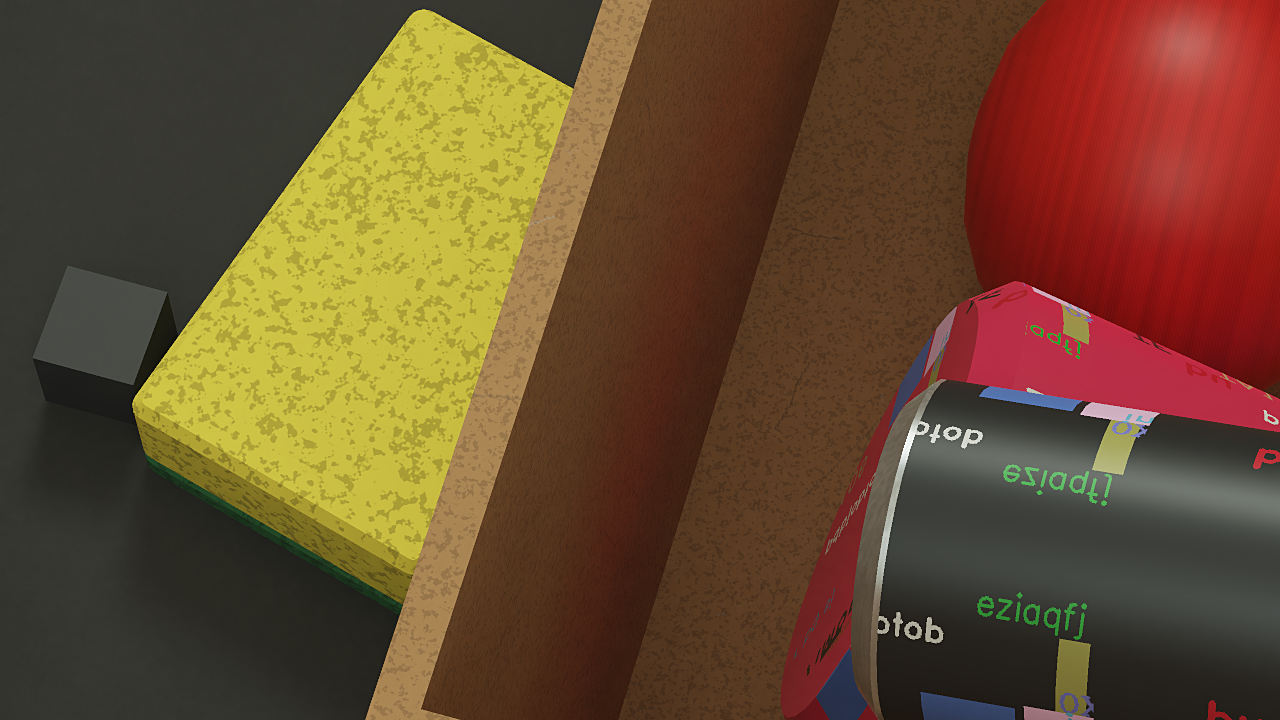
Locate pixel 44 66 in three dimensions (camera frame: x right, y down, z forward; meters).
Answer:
(-0.115, -0.057, 0.949)

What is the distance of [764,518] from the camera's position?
905mm

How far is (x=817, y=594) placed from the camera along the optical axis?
0.830 meters

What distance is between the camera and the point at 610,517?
2.644 ft

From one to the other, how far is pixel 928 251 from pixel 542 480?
0.223 metres

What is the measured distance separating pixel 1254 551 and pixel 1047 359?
86 millimetres

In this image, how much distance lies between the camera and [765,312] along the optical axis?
3.026 ft

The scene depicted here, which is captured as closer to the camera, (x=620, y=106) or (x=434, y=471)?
(x=620, y=106)

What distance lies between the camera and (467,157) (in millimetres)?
908

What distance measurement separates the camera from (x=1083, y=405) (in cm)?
73.0

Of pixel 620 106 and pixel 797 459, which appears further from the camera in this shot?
pixel 797 459

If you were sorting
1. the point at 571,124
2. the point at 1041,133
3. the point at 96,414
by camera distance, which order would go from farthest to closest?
the point at 96,414 > the point at 1041,133 > the point at 571,124

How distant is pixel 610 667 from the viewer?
0.858 metres

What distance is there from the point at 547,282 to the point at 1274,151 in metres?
0.205

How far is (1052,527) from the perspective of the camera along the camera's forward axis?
71.1 centimetres

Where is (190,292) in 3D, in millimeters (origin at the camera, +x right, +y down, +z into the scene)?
(-85, -13, 929)

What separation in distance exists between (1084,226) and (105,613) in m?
0.195
